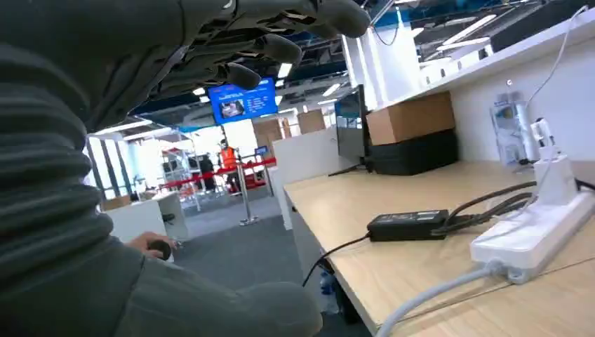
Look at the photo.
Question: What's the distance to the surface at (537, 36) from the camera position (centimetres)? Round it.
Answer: Roughly 46 centimetres.

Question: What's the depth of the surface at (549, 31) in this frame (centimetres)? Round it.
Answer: Roughly 44 centimetres.

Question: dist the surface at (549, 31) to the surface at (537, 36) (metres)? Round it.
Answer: Roughly 0.02 metres.

